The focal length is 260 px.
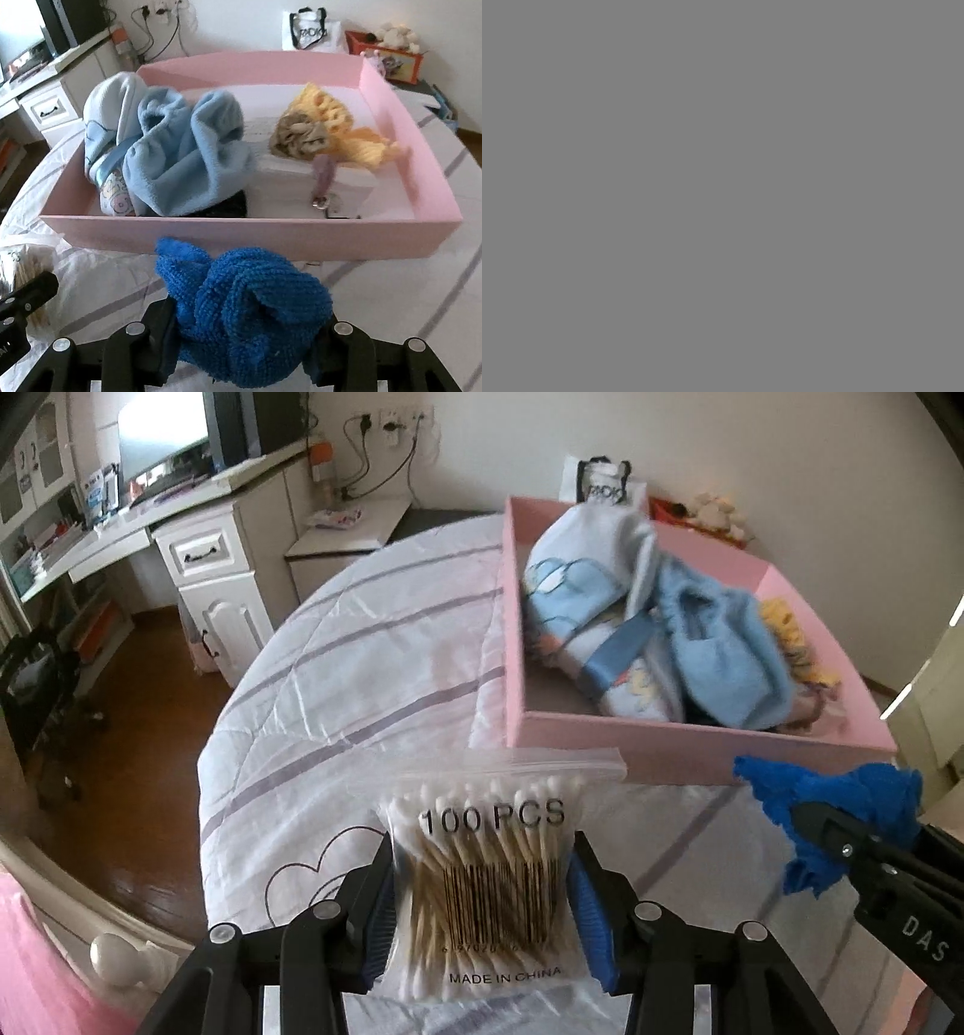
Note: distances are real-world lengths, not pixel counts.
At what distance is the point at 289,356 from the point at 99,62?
1.311m

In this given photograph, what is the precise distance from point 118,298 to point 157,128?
0.116 metres

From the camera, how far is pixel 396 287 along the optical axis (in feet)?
0.444

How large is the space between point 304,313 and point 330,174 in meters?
0.104

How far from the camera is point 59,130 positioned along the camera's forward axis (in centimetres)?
92.7

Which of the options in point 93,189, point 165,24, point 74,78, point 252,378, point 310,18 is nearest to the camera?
point 252,378

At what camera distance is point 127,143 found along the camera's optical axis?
177 mm

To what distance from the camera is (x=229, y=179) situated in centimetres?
14.4

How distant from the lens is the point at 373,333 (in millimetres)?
120

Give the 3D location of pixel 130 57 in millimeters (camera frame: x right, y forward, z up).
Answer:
(-583, 1134, 758)

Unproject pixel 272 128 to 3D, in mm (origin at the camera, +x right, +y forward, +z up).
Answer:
(30, 244, 66)

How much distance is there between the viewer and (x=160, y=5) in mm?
997

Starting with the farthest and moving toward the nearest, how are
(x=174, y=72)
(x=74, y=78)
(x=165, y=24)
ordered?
1. (x=165, y=24)
2. (x=74, y=78)
3. (x=174, y=72)

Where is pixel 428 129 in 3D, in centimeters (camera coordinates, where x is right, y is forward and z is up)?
(21.8, 23.1, 8.2)

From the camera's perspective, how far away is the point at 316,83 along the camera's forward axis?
29.6 cm

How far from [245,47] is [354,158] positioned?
1251mm

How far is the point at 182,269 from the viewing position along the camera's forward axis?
0.304 ft

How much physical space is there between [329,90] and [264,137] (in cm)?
13.3

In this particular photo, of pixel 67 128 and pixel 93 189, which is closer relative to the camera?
pixel 93 189

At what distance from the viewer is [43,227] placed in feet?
0.646

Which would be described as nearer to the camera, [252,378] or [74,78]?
[252,378]

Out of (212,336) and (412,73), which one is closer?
(212,336)

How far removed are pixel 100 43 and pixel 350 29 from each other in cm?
123.3
